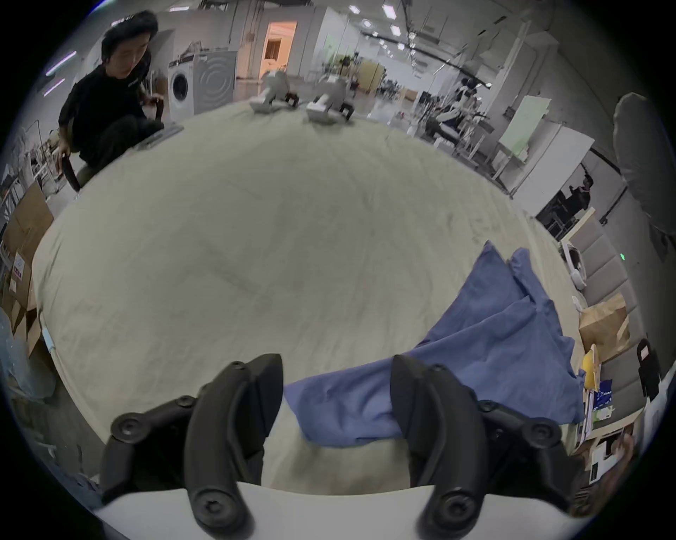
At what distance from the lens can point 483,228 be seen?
15.37 inches

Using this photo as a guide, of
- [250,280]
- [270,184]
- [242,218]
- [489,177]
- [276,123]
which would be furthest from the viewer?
[489,177]

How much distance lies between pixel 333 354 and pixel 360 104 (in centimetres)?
487.5

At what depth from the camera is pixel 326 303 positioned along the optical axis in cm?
19.6

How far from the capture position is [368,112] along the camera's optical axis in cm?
307.6

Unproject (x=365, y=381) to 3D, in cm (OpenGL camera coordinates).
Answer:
(2.5, -10.0, -16.1)

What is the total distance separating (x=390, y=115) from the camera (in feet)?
10.963

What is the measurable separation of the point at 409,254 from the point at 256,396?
0.806 feet

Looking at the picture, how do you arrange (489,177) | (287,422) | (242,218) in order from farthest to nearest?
(489,177) > (242,218) > (287,422)

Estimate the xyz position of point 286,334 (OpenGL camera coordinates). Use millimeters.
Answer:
(-46, -57, -170)

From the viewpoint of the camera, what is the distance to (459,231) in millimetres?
342

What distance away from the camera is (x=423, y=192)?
38.8cm

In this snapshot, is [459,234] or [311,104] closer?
[459,234]

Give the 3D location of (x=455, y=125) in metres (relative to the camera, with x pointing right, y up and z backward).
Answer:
(2.223, 2.766, -2.700)

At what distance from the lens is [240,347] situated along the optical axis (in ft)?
0.504

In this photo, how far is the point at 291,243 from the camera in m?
0.226

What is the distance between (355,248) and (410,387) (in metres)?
0.185

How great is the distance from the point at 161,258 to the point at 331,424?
9.79 inches

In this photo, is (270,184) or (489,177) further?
(489,177)

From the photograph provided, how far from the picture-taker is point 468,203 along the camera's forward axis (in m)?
0.443

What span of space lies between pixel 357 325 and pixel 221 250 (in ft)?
0.552

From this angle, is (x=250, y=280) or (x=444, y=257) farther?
(x=444, y=257)

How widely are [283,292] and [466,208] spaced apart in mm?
474
